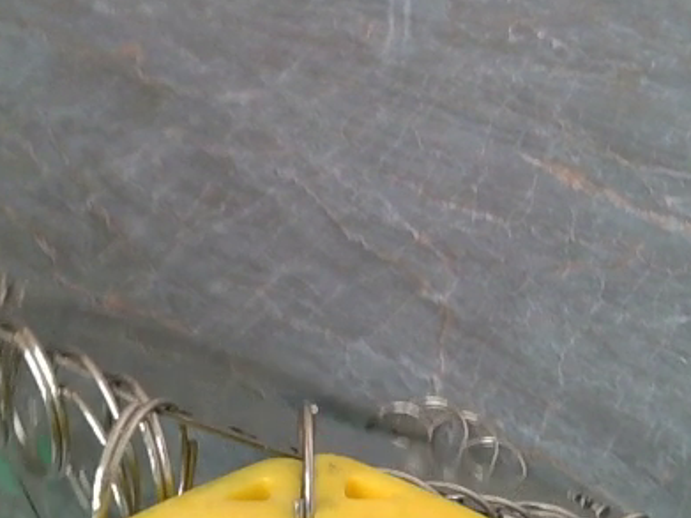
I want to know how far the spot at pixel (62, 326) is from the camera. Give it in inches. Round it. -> 10
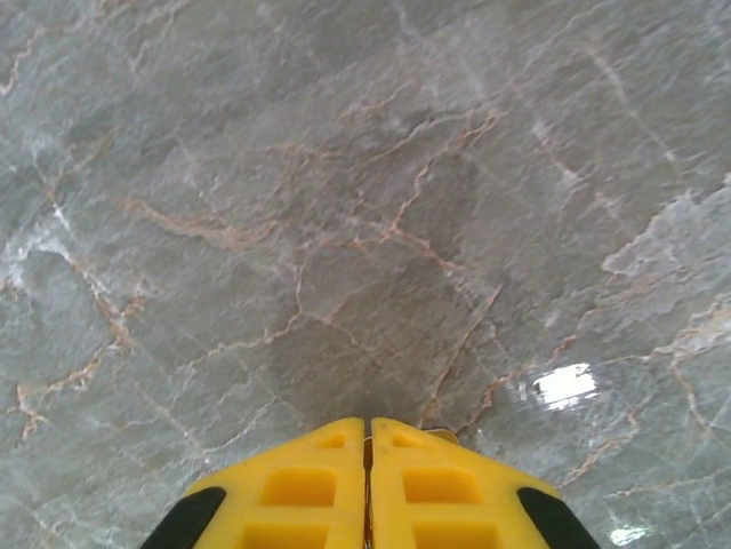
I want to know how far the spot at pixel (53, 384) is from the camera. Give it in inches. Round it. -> 4
